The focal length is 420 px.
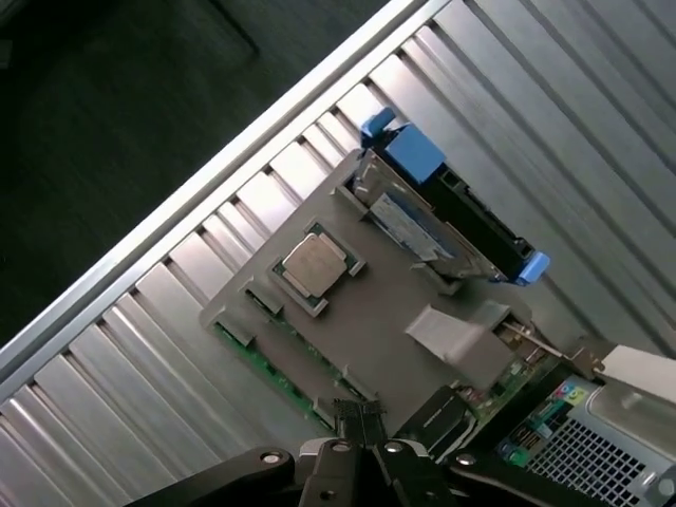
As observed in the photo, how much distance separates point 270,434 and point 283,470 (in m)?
0.290

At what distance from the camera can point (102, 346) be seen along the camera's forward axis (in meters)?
0.362

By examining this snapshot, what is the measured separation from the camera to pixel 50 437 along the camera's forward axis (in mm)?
359

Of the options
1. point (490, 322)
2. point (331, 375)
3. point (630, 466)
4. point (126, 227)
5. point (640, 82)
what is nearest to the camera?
point (630, 466)

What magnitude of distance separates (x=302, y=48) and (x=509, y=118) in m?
1.028

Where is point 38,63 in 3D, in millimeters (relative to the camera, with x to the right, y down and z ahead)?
(-884, -576, 1217)

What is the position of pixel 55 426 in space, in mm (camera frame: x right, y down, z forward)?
(-246, 147, 360)

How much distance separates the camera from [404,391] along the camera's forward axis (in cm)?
36.0

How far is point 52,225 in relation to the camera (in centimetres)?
119.1

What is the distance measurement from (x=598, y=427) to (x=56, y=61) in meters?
1.543

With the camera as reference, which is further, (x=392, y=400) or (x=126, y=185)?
(x=126, y=185)

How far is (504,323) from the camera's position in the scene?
0.328 meters

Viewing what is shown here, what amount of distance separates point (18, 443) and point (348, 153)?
15.12 inches

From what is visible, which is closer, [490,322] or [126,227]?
[490,322]

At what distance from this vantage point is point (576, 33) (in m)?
0.380

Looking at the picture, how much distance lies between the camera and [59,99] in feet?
3.975

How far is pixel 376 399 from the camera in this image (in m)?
0.345

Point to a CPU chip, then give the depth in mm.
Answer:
[314,264], 347 mm
